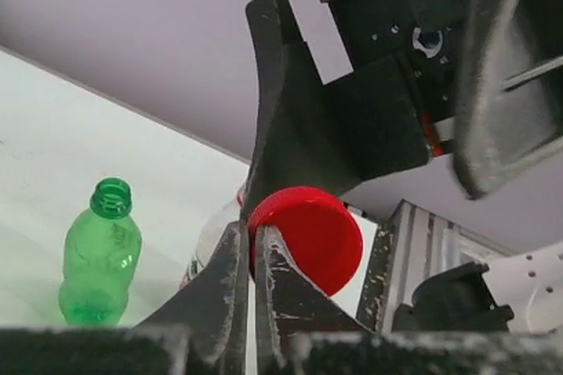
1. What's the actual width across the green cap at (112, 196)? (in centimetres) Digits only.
2.9
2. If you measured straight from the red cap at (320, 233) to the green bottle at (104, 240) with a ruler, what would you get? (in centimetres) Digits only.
30.9
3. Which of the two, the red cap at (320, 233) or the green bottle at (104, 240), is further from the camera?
green bottle
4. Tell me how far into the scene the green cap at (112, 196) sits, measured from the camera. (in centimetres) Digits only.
41.5
